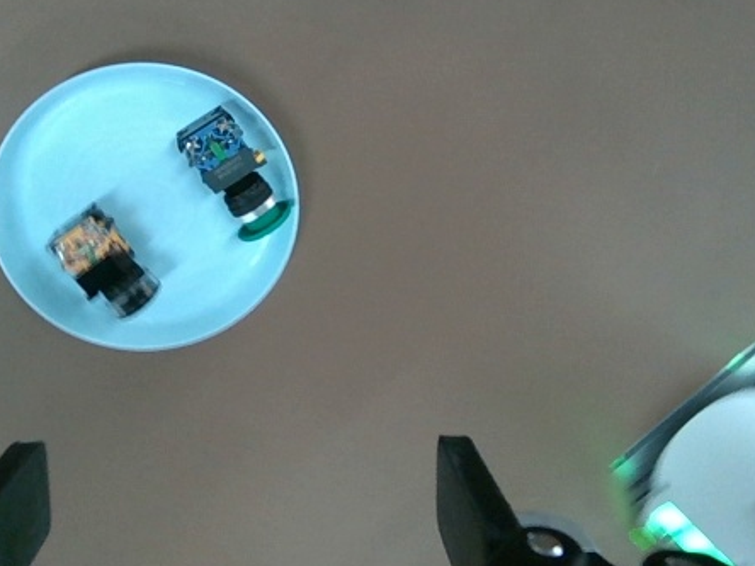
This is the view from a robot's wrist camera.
tool tip to the blue-bodied switch near x=232, y=174 - 23.8 cm
the pale blue round plate near x=28, y=245 lateral side relative to the gripper - left
the pale blue round plate near x=28, y=245 vertical misalignment, end effector frame - up: 1.5 cm
forward gripper travel left to the pale blue round plate near x=28, y=245 - 24.2 cm
